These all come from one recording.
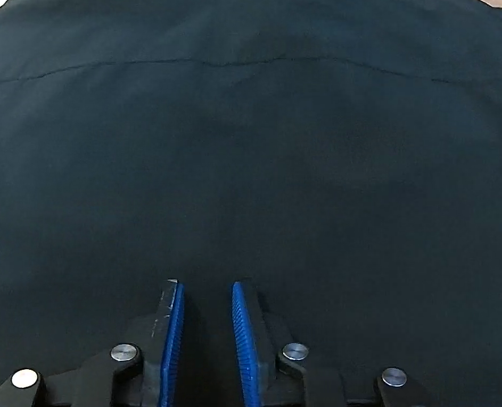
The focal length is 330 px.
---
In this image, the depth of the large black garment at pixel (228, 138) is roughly 146 mm.
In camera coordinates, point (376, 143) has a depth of 146 mm.
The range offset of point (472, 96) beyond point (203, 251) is 38 mm.
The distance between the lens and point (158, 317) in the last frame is 91 mm.
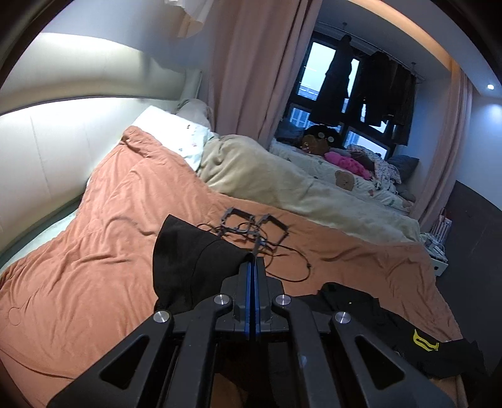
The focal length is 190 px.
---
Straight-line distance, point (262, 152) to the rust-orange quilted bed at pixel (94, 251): 820 mm.
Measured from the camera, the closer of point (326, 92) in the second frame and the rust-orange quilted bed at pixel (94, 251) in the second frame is the rust-orange quilted bed at pixel (94, 251) in the second frame.
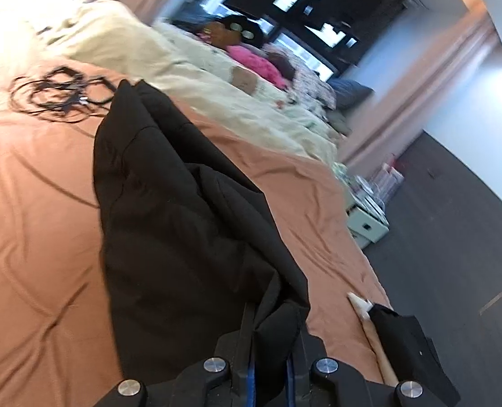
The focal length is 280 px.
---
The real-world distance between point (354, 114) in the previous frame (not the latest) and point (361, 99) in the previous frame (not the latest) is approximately 226 mm.
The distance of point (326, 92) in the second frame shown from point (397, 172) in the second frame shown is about 1033 mm.
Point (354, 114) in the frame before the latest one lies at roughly 1762 mm from the camera.
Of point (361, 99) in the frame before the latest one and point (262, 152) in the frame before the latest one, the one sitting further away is point (361, 99) in the frame before the latest one.
